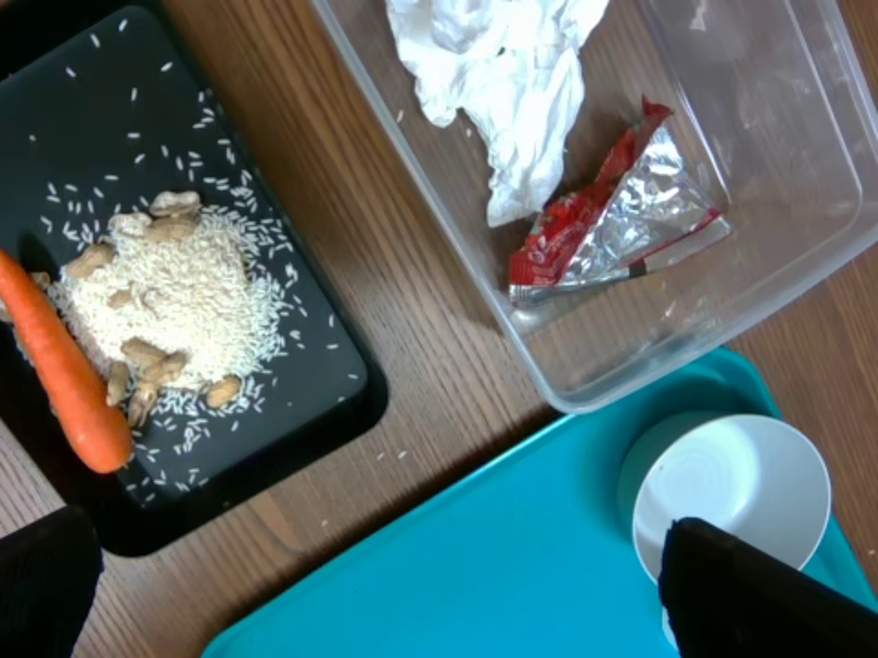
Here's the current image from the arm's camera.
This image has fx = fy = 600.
- If a robot used the foil wrapper's position as its estimate of where the carrot is, which way would that estimate be off in the image, left or right?
A) right
B) left
- A
- Compared with panning left, does panning the camera right carry less or more chance of the foil wrapper blocking the middle of the view?
A) less
B) more
- B
- Suppose the wrist-camera picture is spun 180 degrees. Of the foil wrapper or the carrot, which ends up closer to the image's top?
A) the foil wrapper
B) the carrot
- B
- Turn the image upside down: which of the carrot or the foil wrapper would now appear lower?
A) the carrot
B) the foil wrapper
- B
